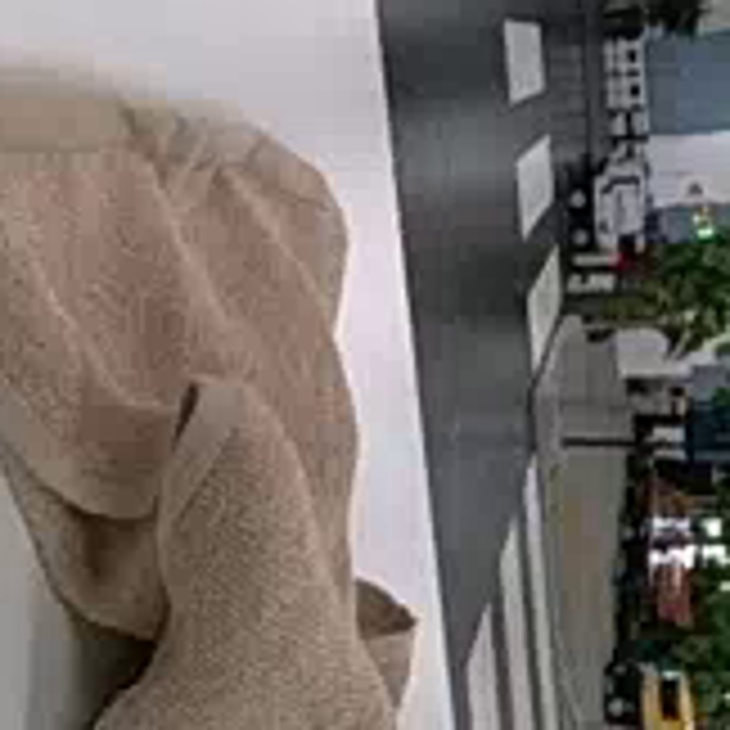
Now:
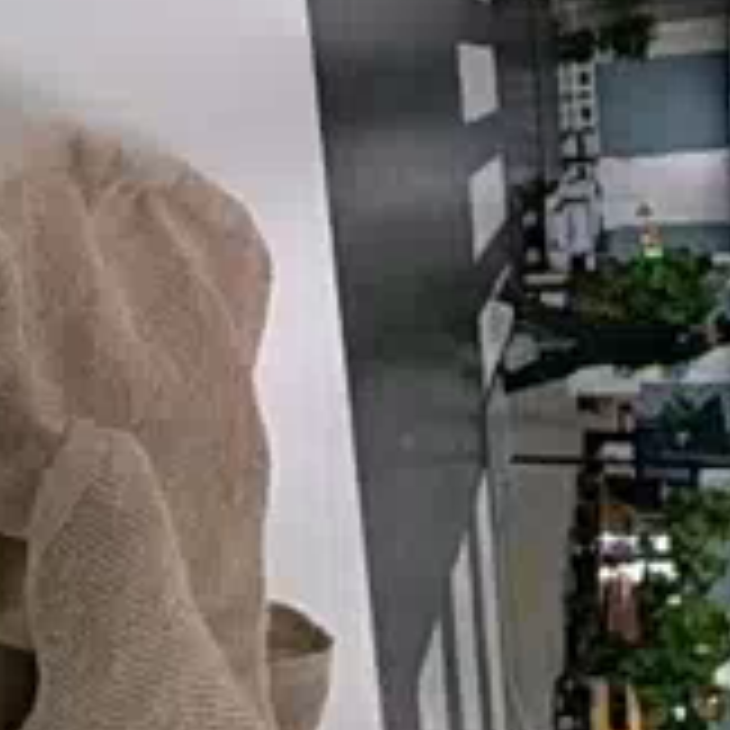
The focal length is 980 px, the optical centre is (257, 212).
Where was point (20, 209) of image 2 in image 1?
[111, 180]
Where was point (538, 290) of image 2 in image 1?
[586, 272]
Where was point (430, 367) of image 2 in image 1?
[478, 350]
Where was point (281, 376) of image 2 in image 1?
[361, 357]
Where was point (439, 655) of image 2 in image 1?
[488, 641]
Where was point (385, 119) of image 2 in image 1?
[431, 100]
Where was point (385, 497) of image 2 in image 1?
[434, 480]
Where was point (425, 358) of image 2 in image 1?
[473, 341]
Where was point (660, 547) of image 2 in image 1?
[712, 532]
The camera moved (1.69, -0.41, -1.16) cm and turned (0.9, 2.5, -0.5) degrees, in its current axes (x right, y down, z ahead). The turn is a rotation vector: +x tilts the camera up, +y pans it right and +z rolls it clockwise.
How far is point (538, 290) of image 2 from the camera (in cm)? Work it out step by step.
In image 1: (586, 272)
Lens distortion: small
Corrected for the turn = (586, 272) rotated by (-0.9, -2.5, 0.5) degrees = (539, 289)
Parallax in x = 539 − 538 = 1 px, too small to triangulate
Depth by eye ≈ 942.2 cm
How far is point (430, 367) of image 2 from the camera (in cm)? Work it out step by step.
In image 1: (478, 350)
Lens distortion: small
Corrected for the turn = (478, 350) rotated by (-0.9, -2.5, 0.5) degrees = (433, 366)
Parallax in x = 433 − 430 = 3 px, too small to triangulate
Depth by eye ≈ 509.5 cm
